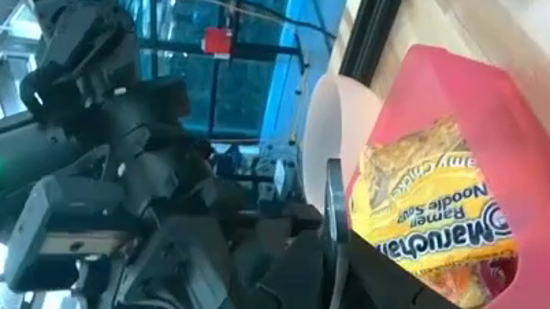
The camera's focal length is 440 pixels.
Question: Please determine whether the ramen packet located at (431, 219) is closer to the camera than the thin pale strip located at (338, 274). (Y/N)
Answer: N

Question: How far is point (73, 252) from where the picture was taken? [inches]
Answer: About 7.8in from the camera.

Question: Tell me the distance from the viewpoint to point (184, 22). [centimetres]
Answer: About 480.2cm from the camera.

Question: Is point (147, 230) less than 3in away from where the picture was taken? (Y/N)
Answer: N

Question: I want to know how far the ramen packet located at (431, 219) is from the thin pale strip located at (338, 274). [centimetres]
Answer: I'd say 20.4cm.

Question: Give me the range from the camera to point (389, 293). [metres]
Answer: Around 0.071m.

